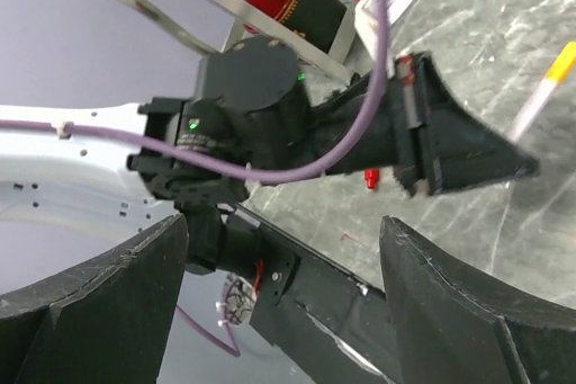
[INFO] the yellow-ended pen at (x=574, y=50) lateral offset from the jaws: right: 19.8 cm
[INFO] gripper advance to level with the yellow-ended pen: 18.4 cm
